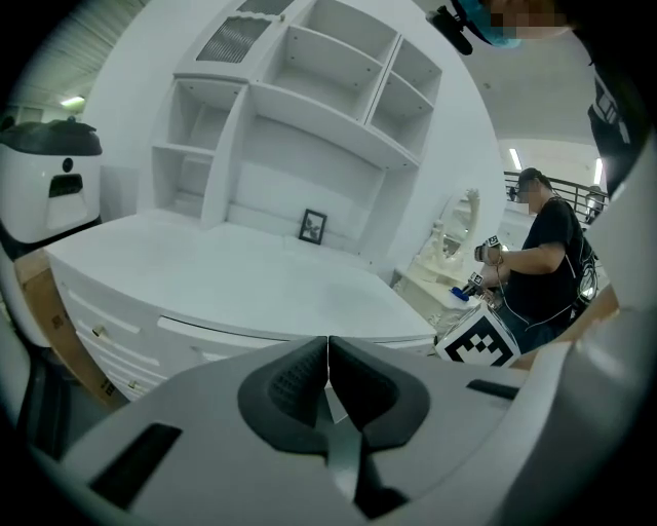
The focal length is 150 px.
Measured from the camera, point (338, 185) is 76.0 cm away.
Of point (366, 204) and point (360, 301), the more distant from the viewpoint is point (366, 204).
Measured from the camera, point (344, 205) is 81.1 cm away.
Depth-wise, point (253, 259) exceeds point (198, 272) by 15.6 cm.
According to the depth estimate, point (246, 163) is 60.2 cm from the camera.
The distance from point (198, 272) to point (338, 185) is 72.0 cm.
